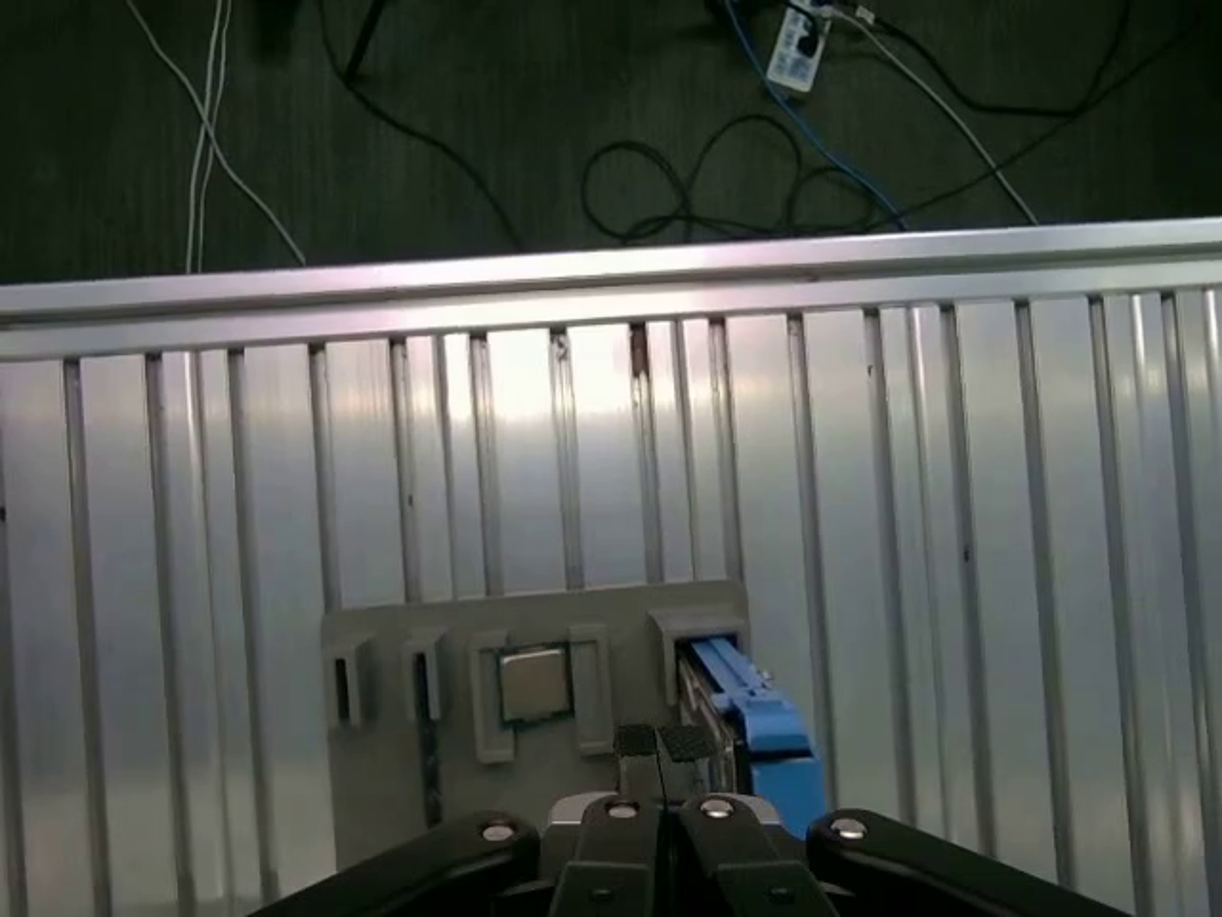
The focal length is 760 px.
the small square silver chip at (533, 681) span across (m): 0.03
range to the rail at (611, 277) (m): 0.38
depth at the small square silver chip at (533, 681) (m): 0.36
